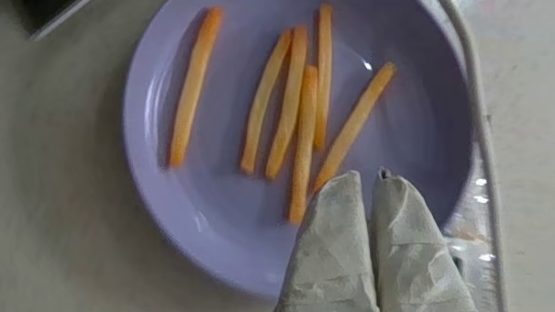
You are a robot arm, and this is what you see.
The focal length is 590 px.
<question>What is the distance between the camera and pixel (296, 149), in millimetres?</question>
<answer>330 mm</answer>
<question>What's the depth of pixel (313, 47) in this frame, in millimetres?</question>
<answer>344 mm</answer>
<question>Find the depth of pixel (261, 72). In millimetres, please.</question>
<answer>337 mm</answer>
